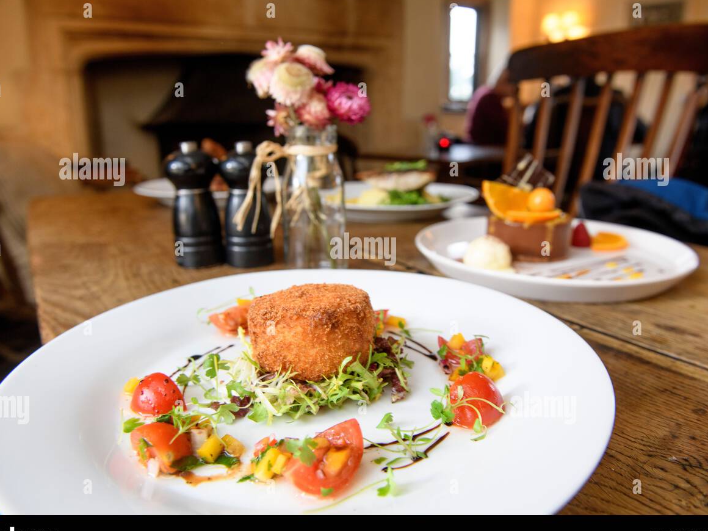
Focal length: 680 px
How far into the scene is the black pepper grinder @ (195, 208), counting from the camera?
61.1cm

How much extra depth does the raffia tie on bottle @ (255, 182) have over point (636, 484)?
26.1cm

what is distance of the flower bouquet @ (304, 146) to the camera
58.9cm

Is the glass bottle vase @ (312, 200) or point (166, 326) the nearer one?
Point (166, 326)

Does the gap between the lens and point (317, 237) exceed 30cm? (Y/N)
Y

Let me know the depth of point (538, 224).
62.7cm

